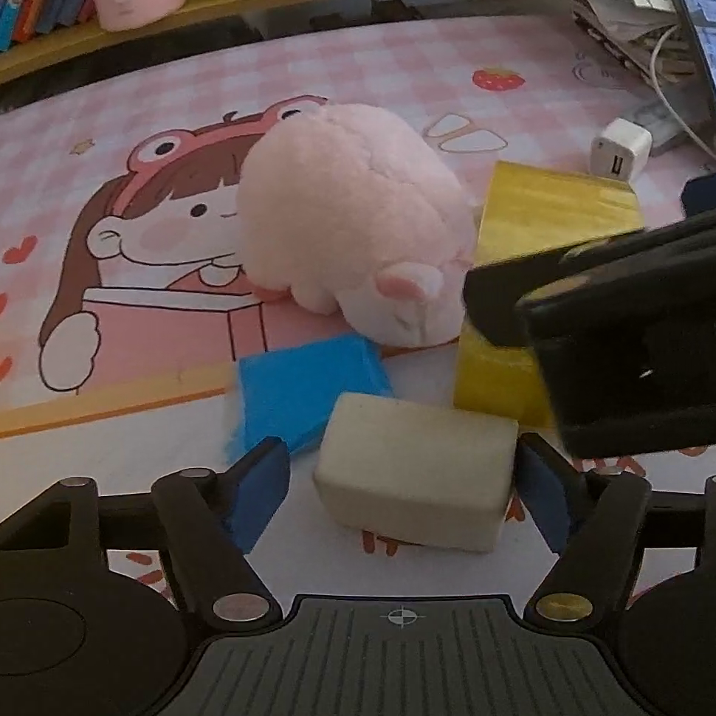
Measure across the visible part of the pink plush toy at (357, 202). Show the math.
Real size ≈ 7.9 cm
Edges: (340, 312), (374, 106)
Apparent size = √((374 - 340)² + (312 - 106)²) = 209 px
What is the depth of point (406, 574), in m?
0.160
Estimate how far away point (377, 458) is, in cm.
14.4
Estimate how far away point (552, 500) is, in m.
0.112
